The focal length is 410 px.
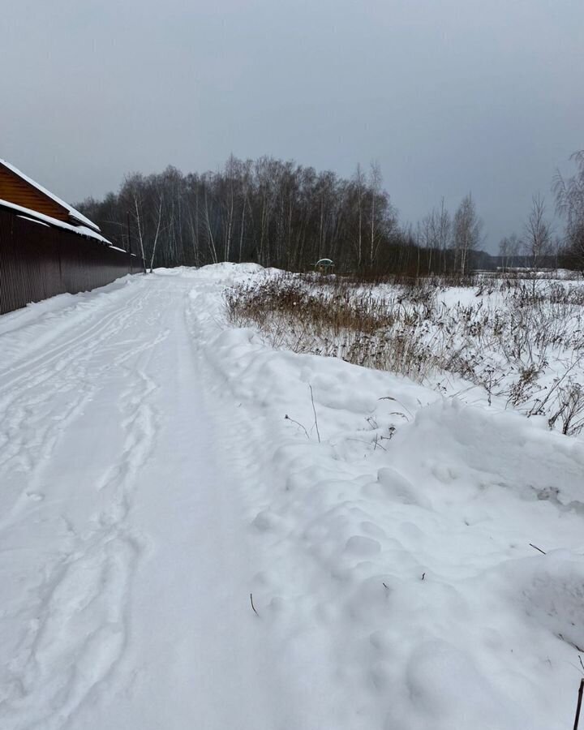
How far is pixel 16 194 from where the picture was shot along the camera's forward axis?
2142cm

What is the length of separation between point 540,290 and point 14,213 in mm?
14547

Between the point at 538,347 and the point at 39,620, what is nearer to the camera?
the point at 39,620

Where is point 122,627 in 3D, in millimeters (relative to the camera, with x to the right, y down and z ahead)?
(-676, 1044, 1629)

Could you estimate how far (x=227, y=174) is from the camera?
4141 centimetres

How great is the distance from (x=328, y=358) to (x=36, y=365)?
404 centimetres

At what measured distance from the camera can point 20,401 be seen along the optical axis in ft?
13.6

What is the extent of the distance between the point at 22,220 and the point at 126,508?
1070 cm

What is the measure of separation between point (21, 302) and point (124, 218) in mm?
51804

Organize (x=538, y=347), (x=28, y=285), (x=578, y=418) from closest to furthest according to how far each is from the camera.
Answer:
(x=578, y=418) < (x=538, y=347) < (x=28, y=285)

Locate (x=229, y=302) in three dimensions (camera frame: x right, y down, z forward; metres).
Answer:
(-1.47, -1.47, 9.70)

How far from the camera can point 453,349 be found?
646 centimetres

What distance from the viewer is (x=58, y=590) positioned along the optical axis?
1809mm

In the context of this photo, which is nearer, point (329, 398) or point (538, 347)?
point (329, 398)

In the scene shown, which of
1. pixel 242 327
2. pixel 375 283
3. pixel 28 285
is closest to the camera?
pixel 242 327

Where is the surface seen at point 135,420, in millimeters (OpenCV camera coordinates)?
(-1455, 515, 3795)

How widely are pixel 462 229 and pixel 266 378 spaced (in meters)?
37.7

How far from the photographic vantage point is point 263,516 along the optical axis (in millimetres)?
2293

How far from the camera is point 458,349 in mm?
6711

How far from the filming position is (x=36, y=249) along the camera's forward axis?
11.3 metres

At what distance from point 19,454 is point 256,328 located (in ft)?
17.4

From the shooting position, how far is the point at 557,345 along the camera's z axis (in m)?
6.76
